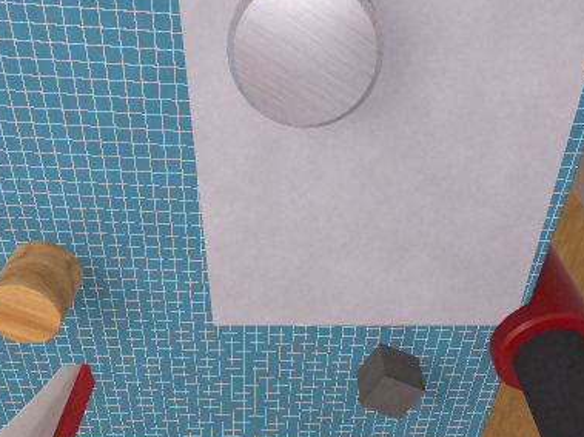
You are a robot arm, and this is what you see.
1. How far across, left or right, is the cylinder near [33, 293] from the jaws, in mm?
About 196 mm to the left, I think.
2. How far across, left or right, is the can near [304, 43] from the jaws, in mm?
About 18 mm to the left, I think.
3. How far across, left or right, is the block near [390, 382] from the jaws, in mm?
About 45 mm to the right, I think.
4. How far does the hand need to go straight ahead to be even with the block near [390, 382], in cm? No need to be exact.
About 24 cm.
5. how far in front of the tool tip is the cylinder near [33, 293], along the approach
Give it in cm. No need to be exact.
Roughly 22 cm ahead of the tips.
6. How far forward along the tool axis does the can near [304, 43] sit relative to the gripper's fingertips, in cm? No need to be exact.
Around 25 cm to go.
